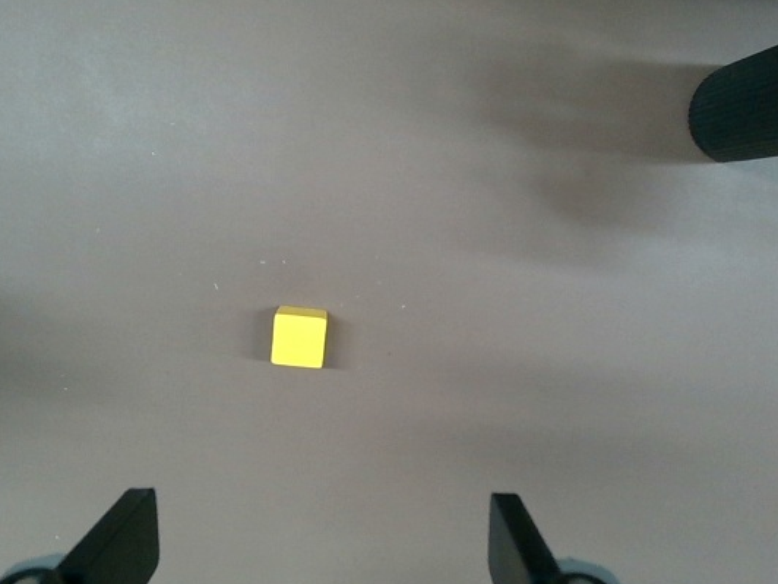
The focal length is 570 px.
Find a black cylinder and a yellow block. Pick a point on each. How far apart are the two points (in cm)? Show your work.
Black cylinder: pixel (764, 104), depth: about 44.6 cm
Yellow block: pixel (299, 334), depth: about 52.4 cm
Offset in the image plane: about 42.3 cm
Depth offset = 52.4 - 44.6 = 7.8 cm
Total distance = sqrt(offset in the image plane^2 + depth offset^2) = sqrt(42.3^2 + 7.8^2) = 43.0 cm
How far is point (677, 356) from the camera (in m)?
0.61
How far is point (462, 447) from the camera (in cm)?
61.7
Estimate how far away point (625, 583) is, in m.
0.65
